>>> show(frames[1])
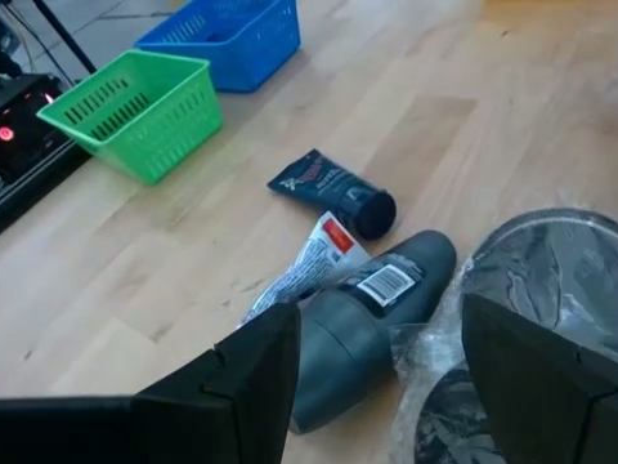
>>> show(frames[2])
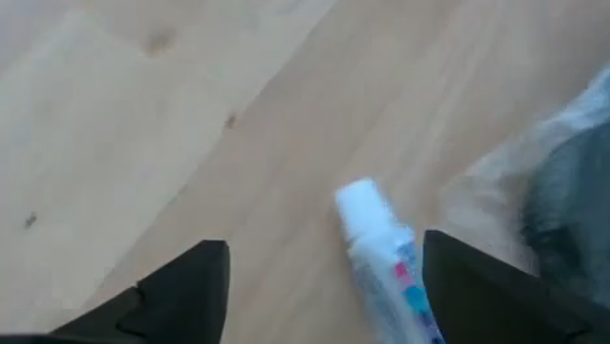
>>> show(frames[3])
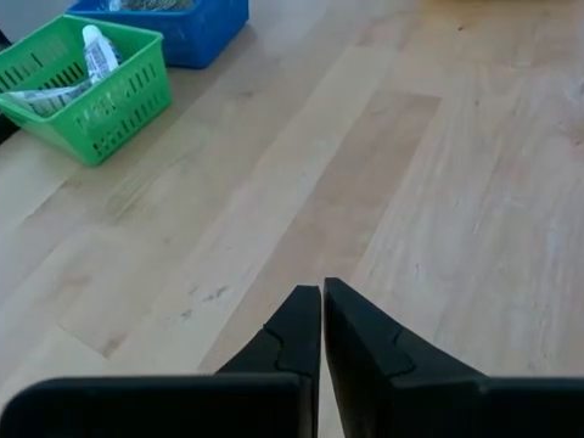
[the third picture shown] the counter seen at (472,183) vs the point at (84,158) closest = the counter seen at (472,183)
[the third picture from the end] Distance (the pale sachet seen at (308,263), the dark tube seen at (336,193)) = 5.0 centimetres
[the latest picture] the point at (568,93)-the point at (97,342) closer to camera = the point at (97,342)
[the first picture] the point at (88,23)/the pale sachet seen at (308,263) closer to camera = the pale sachet seen at (308,263)
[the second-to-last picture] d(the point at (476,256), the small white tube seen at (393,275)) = 5.0 centimetres
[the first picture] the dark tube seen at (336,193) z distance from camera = 24.3 centimetres
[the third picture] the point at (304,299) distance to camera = 9.0 centimetres
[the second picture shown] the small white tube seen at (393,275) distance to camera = 13.7 centimetres
